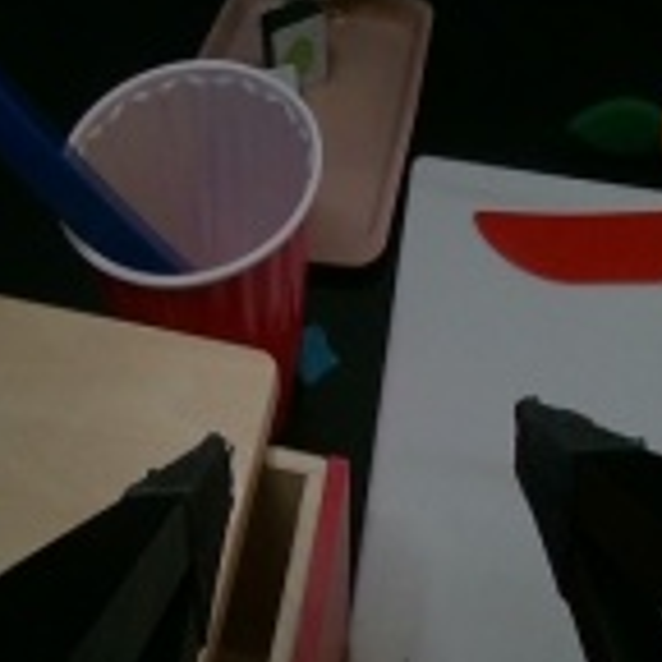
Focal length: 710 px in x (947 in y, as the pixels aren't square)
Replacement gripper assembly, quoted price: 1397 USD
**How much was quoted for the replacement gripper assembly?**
1397 USD

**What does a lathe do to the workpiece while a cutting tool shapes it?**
It spins the workpiece.

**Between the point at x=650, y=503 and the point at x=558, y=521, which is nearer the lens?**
the point at x=650, y=503

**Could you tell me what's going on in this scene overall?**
A dimly lit dark surface holds a red cup with a white rim, a pinkish tray with small items on it, a light wooden box-like object and a white panel with a red shape on it. The two dark jaws of a gripper reach in from the bottom corners.

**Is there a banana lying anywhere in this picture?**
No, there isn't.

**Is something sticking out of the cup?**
Yes, a long blue object is leaning out of it.

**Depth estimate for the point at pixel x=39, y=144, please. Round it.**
21 cm

